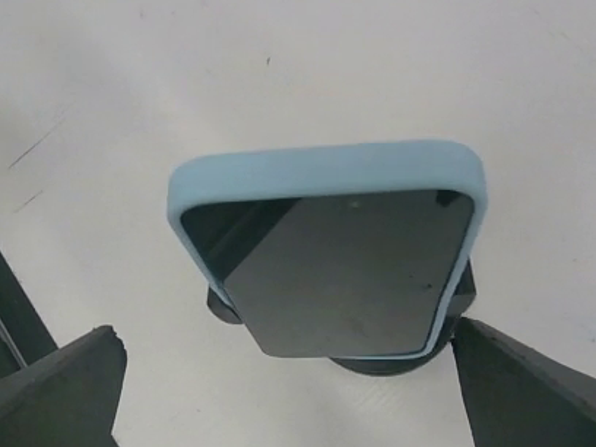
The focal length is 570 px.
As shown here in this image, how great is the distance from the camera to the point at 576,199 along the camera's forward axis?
0.392 m

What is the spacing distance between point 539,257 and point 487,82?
138 mm

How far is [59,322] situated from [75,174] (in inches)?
4.89

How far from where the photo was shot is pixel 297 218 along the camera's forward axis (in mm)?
138

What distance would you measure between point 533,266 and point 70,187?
36.5 centimetres

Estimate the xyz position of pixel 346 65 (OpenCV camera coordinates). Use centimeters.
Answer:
(3.8, -12.4, 46.0)

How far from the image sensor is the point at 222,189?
5.12 inches

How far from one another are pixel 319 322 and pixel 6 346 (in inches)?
13.25

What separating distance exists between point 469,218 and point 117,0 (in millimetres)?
484

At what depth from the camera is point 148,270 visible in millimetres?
438

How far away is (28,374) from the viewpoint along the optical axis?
10.6cm

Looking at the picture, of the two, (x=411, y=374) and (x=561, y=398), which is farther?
(x=411, y=374)

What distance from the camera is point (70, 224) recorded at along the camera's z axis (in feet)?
1.526

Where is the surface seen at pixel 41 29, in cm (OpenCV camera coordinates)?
(-23.7, -17.8, 53.5)

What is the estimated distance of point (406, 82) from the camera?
0.445 metres

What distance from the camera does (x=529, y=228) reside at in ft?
1.286

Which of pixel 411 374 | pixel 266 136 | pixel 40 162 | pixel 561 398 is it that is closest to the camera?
pixel 561 398

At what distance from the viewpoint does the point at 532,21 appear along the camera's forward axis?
440 mm

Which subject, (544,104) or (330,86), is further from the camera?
(330,86)

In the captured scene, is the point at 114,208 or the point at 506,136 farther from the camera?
the point at 114,208

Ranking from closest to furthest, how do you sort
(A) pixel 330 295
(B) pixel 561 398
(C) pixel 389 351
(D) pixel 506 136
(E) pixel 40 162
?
(B) pixel 561 398 < (A) pixel 330 295 < (C) pixel 389 351 < (D) pixel 506 136 < (E) pixel 40 162

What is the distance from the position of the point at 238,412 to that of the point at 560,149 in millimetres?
292

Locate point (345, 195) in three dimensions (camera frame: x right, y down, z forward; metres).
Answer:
(0.011, -0.006, 0.129)
